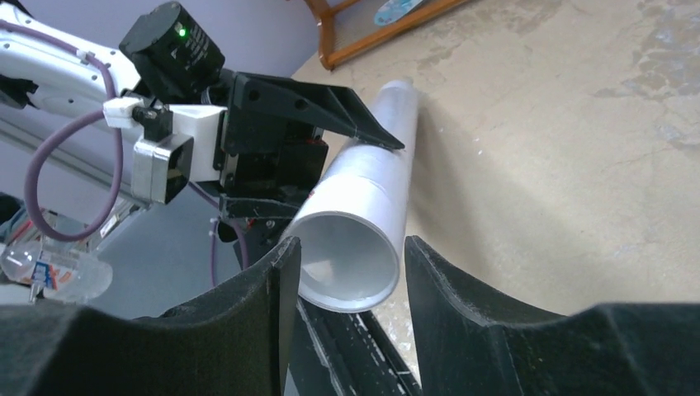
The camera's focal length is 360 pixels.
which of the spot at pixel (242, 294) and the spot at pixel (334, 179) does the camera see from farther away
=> the spot at pixel (334, 179)
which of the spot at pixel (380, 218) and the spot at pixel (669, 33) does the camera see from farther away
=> the spot at pixel (669, 33)
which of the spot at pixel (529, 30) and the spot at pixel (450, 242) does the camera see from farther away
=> the spot at pixel (529, 30)
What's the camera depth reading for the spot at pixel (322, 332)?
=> around 44.1 cm
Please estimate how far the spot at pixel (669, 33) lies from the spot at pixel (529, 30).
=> around 15.8 cm
